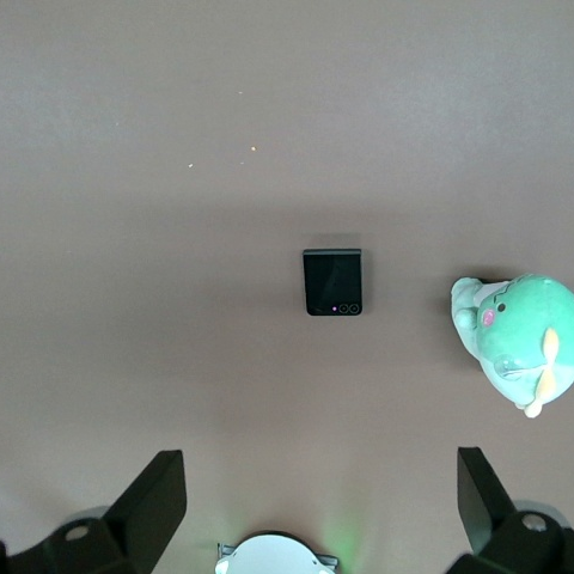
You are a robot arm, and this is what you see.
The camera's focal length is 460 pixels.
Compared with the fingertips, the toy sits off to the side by 16.4 cm right.
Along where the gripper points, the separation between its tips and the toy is 24.3 cm.
